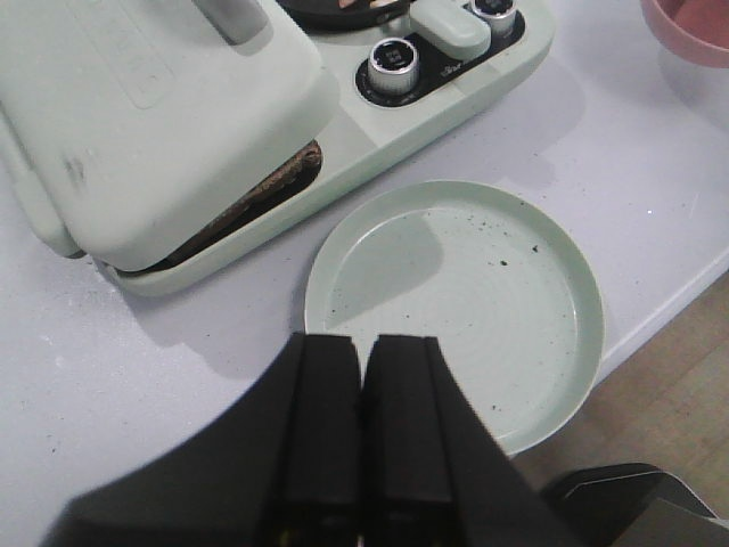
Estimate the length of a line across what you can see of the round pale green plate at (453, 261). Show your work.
Real size ≈ 18.2 cm
Edge pixels: (343, 221), (594, 375)
Apparent size = √((594 - 343)² + (375 - 221)²) = 294 px
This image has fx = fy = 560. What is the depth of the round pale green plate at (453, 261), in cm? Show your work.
Distance = focal length · real size / apparent size = 560 · 18.2 / 294 = 34.7 cm
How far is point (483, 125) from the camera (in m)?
0.436
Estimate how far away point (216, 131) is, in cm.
28.8
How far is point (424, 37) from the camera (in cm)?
36.7
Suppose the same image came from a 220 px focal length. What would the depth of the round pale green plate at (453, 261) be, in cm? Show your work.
Distance = focal length · real size / apparent size = 220 · 18.2 / 294 = 13.6 cm
